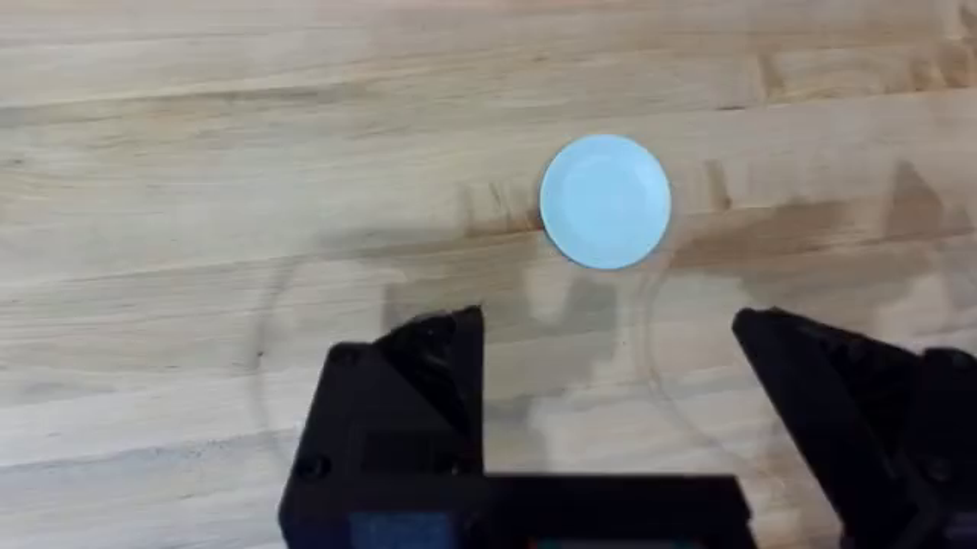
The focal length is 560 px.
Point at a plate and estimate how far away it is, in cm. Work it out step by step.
Position in the image: (605, 192)
Edges: (606, 134), (606, 269)
Apparent size = 269 - 134 = 135 px
Actual size ~ 11.5 cm
Depth = focal length * actual size / apparent size = 560 * 11.5 / 135 = 47.7 cm
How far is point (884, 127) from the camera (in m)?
0.511
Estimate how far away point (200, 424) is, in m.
0.443
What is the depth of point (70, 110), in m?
0.432
